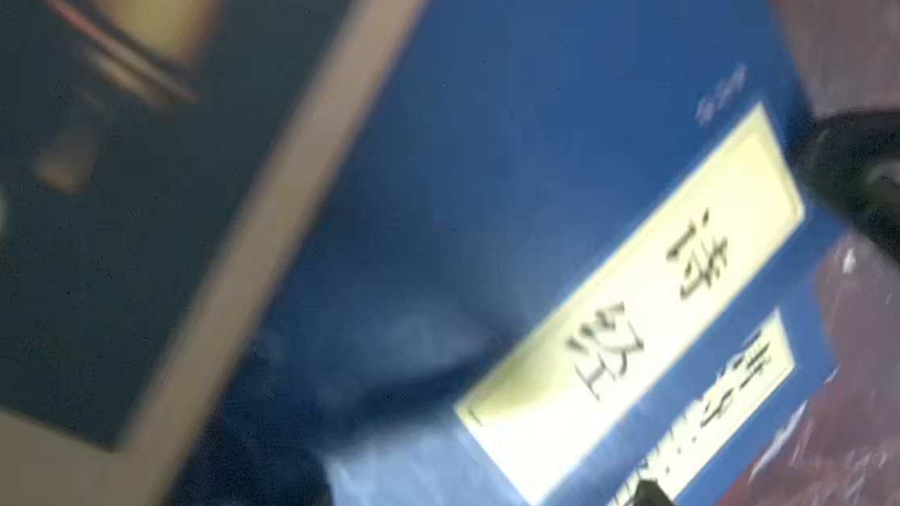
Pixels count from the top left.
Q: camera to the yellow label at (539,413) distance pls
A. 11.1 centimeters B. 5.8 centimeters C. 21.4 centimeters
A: A
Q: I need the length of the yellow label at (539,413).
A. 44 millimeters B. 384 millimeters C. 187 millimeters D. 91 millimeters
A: D
